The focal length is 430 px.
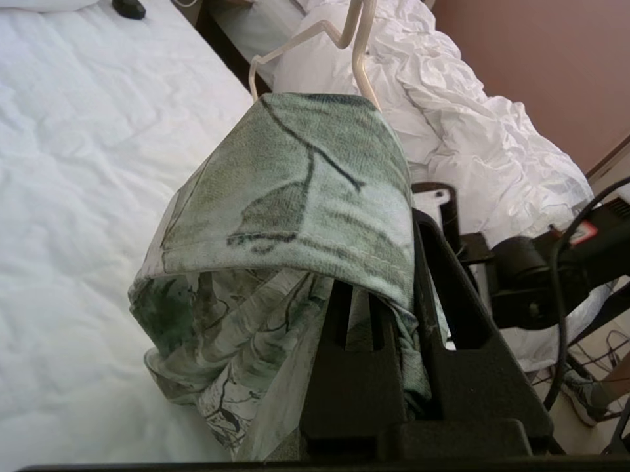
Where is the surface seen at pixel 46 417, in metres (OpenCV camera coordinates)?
(-0.240, 0.164, 0.401)

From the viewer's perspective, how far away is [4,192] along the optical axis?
0.516 m

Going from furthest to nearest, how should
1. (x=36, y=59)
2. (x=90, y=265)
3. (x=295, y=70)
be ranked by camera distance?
(x=295, y=70), (x=36, y=59), (x=90, y=265)

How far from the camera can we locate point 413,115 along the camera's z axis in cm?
121.4

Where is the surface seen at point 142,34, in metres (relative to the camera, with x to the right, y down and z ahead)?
(-0.324, -0.381, 0.834)

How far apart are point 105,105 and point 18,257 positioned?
28.9cm

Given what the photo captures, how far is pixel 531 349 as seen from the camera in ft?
3.601

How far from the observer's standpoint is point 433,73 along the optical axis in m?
1.298

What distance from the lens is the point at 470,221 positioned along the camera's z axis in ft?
3.654

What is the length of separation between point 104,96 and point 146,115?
0.208 ft

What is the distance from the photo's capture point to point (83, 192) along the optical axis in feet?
1.817

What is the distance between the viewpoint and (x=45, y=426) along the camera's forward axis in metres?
0.396

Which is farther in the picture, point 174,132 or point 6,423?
point 174,132

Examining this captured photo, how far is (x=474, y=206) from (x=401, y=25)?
0.723 m

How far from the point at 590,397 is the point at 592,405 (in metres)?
0.032

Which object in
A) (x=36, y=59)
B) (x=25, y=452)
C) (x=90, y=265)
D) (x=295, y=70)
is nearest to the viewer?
(x=25, y=452)

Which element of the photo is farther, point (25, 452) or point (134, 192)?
point (134, 192)

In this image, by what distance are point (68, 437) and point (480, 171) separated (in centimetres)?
106.2

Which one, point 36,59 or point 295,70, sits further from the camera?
point 295,70

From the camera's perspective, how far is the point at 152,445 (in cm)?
41.3

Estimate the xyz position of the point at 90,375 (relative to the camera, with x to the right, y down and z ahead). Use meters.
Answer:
(-0.218, 0.137, 0.432)

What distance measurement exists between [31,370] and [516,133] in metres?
1.381

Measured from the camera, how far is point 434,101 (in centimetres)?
120.8
